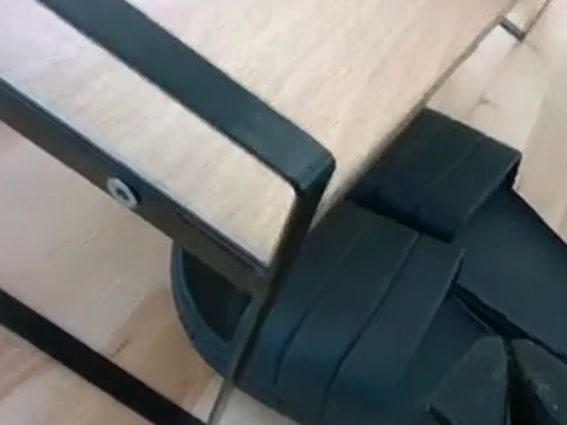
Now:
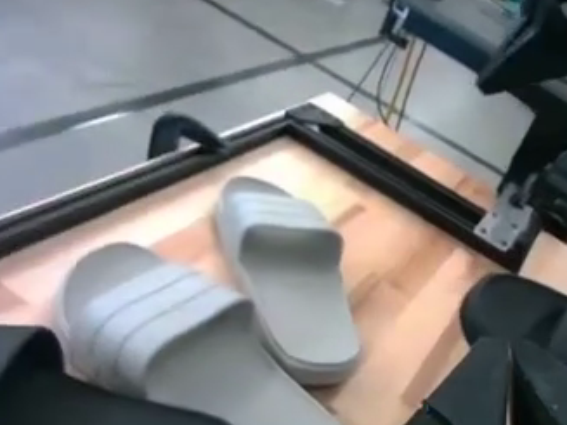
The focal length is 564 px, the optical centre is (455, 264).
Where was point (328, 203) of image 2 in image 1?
out of view
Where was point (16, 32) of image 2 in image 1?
out of view
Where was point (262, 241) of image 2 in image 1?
out of view
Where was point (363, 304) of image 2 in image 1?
out of view
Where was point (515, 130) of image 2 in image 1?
out of view
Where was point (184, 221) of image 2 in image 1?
out of view
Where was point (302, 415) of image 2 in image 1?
out of view
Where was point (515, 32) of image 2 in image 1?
out of view
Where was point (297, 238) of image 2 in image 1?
out of view
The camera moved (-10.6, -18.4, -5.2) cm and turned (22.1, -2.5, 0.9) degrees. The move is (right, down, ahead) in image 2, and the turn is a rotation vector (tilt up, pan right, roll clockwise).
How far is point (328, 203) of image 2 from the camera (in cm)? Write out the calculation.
Match in image 1: out of view, so can't triangulate
Estimated depth ≈ 67.1 cm
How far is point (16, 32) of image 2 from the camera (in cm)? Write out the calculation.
Match in image 1: out of view, so can't triangulate
Estimated depth ≈ 221.3 cm
